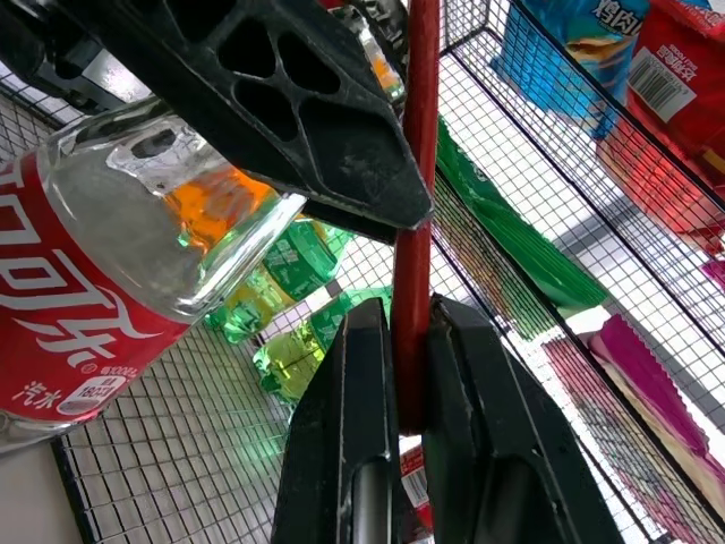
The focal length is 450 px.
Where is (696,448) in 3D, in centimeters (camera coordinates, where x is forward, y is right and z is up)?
(17.9, 13.8, -7.1)

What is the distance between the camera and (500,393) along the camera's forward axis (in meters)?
0.07

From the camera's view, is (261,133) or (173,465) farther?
(173,465)

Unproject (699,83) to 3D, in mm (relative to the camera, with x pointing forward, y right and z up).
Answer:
(256, 200, 109)

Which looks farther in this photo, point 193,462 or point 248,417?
point 248,417

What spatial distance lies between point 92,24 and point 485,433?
0.266ft

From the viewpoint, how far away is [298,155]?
0.07 metres

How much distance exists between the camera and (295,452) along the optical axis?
0.06 meters

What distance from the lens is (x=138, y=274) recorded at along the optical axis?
3.51 inches

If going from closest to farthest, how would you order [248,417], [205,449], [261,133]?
[261,133] < [205,449] < [248,417]

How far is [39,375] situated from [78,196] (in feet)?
0.12

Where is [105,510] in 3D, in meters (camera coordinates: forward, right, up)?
(0.178, -0.100, -0.096)

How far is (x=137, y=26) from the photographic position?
0.201 ft

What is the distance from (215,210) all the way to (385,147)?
0.152 feet

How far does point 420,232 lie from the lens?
0.271 feet

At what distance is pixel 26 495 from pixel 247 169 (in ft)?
0.53

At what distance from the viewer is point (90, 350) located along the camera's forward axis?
0.09m

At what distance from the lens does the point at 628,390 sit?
0.665ft

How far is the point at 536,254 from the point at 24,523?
0.760 feet

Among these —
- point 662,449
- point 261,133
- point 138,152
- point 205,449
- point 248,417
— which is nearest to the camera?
point 261,133

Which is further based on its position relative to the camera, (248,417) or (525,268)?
(248,417)

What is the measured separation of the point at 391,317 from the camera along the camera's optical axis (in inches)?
3.30

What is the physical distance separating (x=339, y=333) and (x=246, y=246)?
3.7 cm
